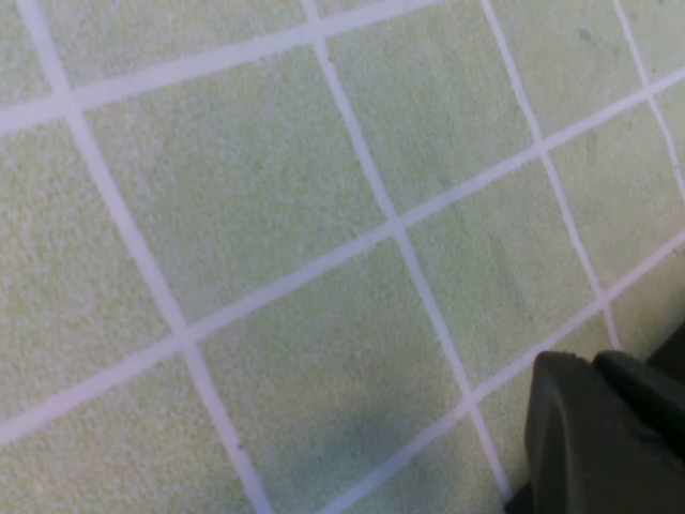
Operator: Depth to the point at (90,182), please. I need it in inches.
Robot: Approximately 3.8in.
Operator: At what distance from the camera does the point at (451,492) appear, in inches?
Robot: Approximately 4.9in.
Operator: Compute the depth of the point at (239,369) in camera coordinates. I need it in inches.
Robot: Approximately 4.2in.
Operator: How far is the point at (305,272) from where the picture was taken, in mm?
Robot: Approximately 114mm.
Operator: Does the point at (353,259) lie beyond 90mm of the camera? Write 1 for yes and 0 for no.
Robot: 1
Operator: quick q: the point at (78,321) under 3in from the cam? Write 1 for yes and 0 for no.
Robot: 0
